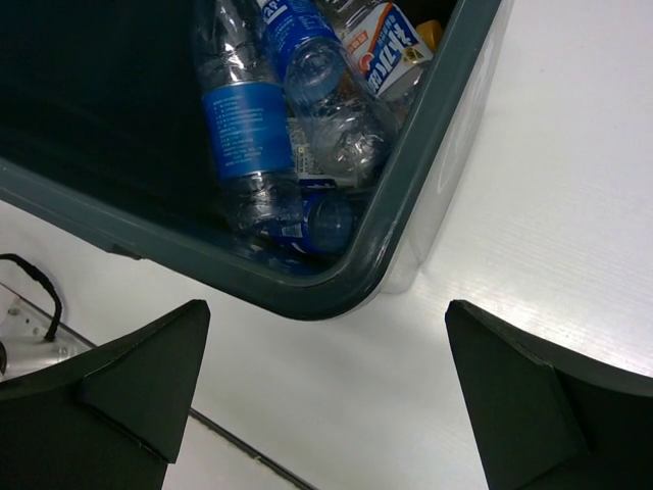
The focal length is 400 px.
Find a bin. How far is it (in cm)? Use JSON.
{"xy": [105, 158], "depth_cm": 28.7}
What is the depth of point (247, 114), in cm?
29.3
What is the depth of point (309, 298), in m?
0.107
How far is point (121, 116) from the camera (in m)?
0.299
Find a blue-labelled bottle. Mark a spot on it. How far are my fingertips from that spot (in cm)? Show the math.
Where the fingertips would meet: pixel (326, 308), depth: about 14.9 cm
Blue-labelled bottle: pixel (241, 89), depth: about 29.3 cm
Forward = object depth - fingertip depth = 29.3 - 14.9 = 14.4 cm
Right of the fingertips: about -6.5 cm
Down from the fingertips: about -13.9 cm
Total distance = sqrt(forward^2 + right^2 + down^2) = sqrt(14.4^2 + (-6.5)^2 + (-13.9)^2) = 21.0 cm
